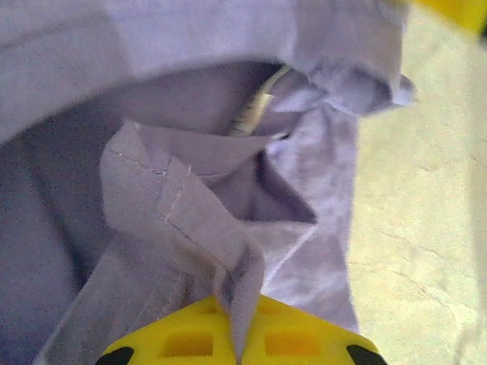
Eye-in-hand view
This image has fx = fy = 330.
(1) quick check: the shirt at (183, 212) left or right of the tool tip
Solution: Should be left.
